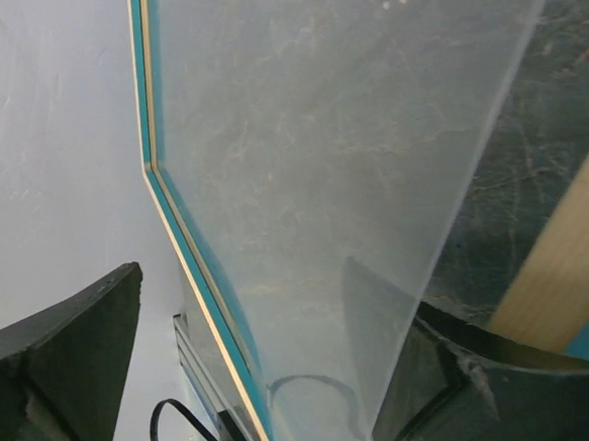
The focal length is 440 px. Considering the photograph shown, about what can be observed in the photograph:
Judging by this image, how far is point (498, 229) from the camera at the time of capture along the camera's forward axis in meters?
0.12

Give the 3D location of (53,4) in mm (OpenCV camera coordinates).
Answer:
(-277, -249, 472)

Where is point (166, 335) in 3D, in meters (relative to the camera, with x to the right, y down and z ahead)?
(-0.183, 0.164, 0.605)

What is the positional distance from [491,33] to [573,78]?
0.076 feet

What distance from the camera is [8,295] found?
0.50m

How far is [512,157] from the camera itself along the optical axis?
0.11m

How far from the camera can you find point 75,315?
0.295 feet

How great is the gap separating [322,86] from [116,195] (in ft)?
1.43

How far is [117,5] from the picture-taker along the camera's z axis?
0.50 metres

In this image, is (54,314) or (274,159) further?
(274,159)

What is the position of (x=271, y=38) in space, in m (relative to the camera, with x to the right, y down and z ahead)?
(-0.011, -0.086, 0.206)

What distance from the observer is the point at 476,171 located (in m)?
0.12

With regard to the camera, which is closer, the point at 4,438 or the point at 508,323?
the point at 4,438

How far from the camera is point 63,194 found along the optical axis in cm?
50.9

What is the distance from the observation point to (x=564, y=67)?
9.8 centimetres

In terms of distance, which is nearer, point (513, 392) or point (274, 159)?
point (513, 392)

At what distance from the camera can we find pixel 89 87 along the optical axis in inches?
19.81

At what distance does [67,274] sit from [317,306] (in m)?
0.43

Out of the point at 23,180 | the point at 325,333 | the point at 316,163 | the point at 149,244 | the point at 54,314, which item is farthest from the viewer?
the point at 149,244

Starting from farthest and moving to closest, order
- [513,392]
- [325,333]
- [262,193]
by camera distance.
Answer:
[262,193] > [325,333] > [513,392]

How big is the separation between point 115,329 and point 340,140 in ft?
0.35

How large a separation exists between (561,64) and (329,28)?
0.09 metres

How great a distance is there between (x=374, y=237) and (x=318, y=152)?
1.82 inches
